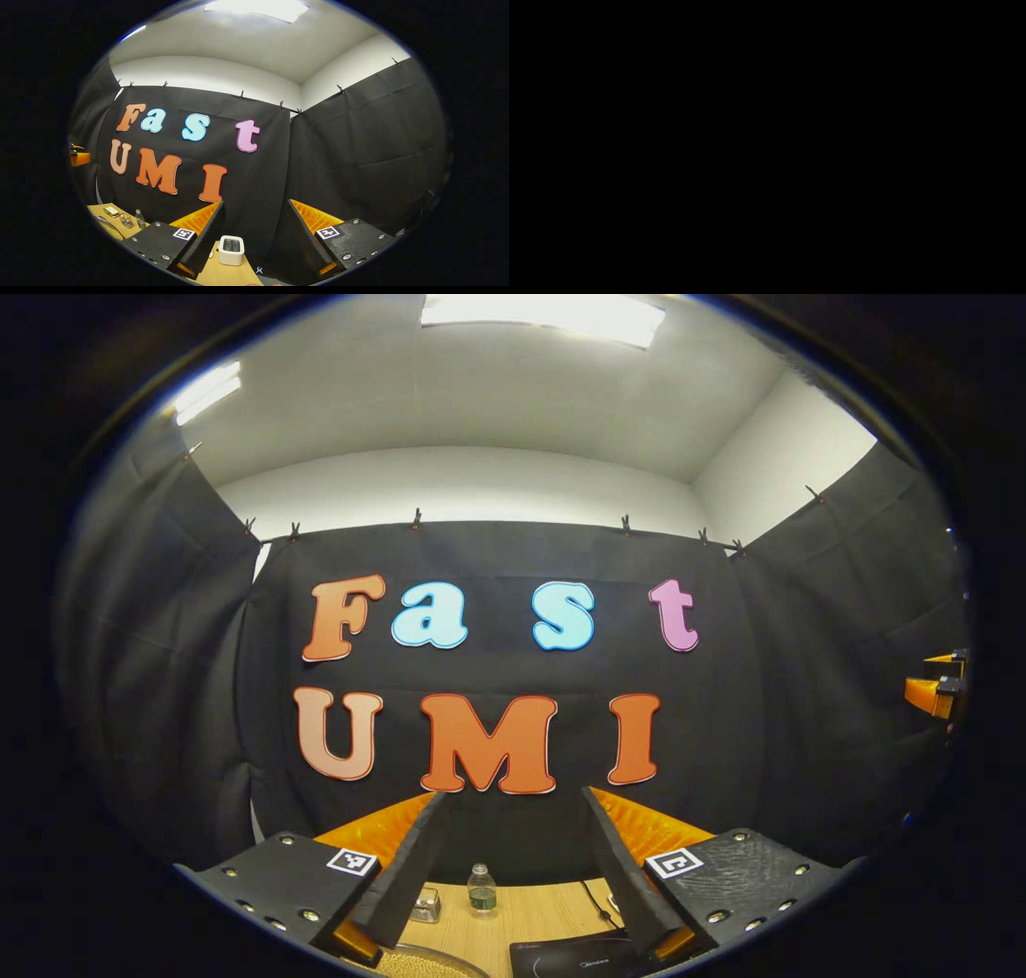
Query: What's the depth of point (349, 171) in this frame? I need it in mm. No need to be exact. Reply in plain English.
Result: That's 541 millimetres.
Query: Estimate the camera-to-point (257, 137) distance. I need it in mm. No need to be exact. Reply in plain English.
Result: The depth is 1019 millimetres.
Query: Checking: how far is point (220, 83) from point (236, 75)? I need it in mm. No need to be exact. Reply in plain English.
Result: Best guess: 349 millimetres.
